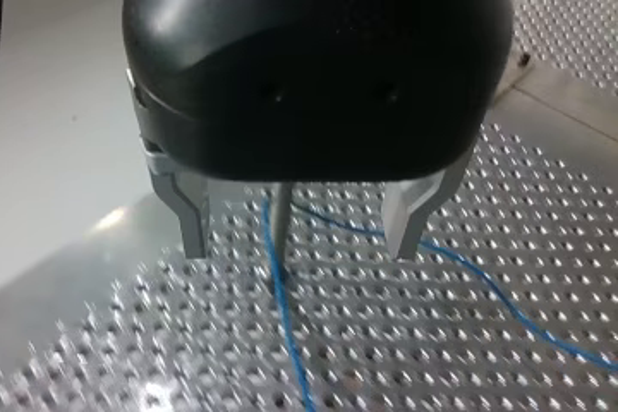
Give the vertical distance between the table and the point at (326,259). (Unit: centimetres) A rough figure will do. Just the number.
0

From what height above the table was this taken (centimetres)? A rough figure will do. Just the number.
29

